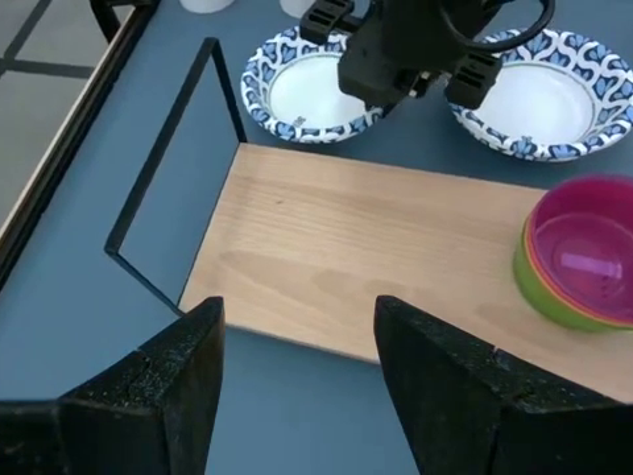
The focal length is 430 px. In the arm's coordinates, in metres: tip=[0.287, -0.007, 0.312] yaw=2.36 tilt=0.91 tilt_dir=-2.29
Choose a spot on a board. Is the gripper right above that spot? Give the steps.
Board: at (364, 251)
Where the gripper would land: (303, 449)
Error right in the image ≈ 0.068 m
Error up in the image ≈ 0.166 m
Image right, in the arm's axes = (cos(yaw), sin(yaw)) = (cos(2.36), sin(2.36)) = (-0.710, 0.704)
Image up, in the arm's axes = (-sin(yaw), cos(yaw)) = (-0.704, -0.710)
Move = error right × image right + error up × image up = 0.068 × (-0.710, 0.704) + 0.166 × (-0.704, -0.710) = (-0.165, -0.070) m
Goal = tip + move = (0.287, -0.007) + (-0.165, -0.070) = (0.122, -0.077) m
Distance to move = √((-0.165)² + (-0.070)²) = 0.179 m
Lined up (within 0.02 m)? 0.179 ≥ 0.02, so no
